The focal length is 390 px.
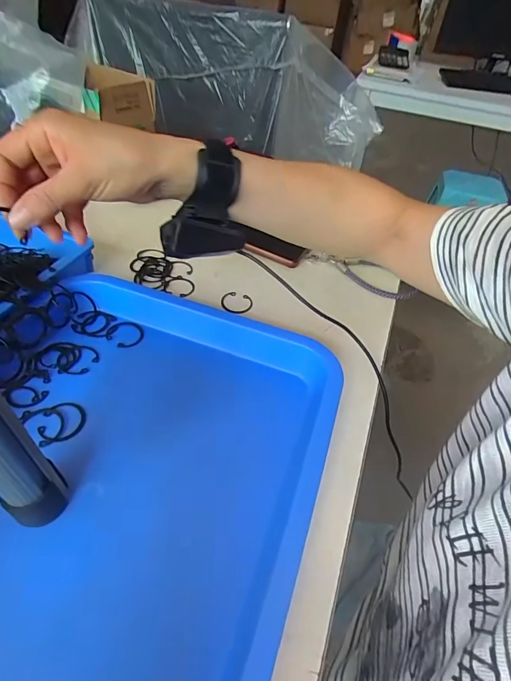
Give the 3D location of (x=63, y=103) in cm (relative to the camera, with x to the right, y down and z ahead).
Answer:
(-25.8, -32.0, 52.4)

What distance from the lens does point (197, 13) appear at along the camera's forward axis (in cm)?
71.4

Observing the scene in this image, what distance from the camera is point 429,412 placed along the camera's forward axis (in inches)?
56.75

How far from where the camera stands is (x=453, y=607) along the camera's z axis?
204 mm

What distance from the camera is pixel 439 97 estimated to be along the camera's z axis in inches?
54.94

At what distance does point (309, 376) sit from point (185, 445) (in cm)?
12.7

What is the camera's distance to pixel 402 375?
1.469m

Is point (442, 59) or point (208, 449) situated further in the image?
point (442, 59)

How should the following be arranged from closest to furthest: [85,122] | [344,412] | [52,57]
[85,122], [344,412], [52,57]

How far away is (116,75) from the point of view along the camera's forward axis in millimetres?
570

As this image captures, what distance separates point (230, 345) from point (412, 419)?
1248 mm

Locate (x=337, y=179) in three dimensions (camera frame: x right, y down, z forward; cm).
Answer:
(7.1, -14.0, 33.9)

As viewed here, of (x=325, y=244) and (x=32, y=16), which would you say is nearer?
(x=325, y=244)

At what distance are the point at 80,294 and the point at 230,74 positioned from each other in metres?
0.609

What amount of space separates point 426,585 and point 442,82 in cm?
186.6

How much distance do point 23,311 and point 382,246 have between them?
13.18 inches

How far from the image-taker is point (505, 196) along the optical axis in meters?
1.728

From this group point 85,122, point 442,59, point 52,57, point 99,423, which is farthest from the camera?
point 442,59

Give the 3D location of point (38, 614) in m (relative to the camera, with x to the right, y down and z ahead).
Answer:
(-0.133, 0.168, 0.239)

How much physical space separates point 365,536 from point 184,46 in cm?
90.3

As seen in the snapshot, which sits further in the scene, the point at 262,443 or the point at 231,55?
the point at 231,55

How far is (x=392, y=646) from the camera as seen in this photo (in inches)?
9.54

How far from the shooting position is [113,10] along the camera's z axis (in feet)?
2.474
